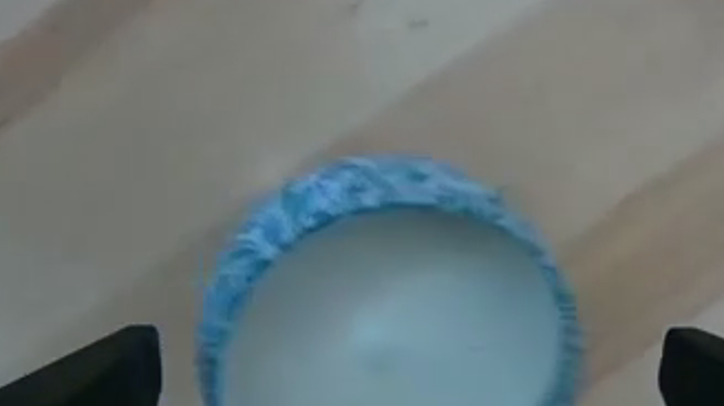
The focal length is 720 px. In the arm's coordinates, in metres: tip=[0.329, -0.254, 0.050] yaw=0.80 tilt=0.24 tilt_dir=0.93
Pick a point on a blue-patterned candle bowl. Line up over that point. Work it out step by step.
Blue-patterned candle bowl: pixel (389, 358)
Spot straight below the gripper: (416, 356)
Error right in the image: about -0.004 m
Error up in the image: about 0.000 m
Image right, in the arm's axes = (cos(yaw), sin(yaw)) = (cos(0.80), sin(0.80)) = (0.697, 0.717)
Image up, in the arm's axes = (-sin(yaw), cos(yaw)) = (-0.717, 0.697)
Move = error right * image right + error up * image up = -0.004 * (0.697, 0.717) + 0.000 * (-0.717, 0.697) = (-0.003, -0.003) m
New position = tip + move = (0.329, -0.254) + (-0.003, -0.003) = (0.326, -0.257) m
Length of the move = sqrt((-0.003)^2 + (-0.003)^2) = 0.004 m
Lined up before the move (within 0.02 m)? 0.004 < 0.02, so yes
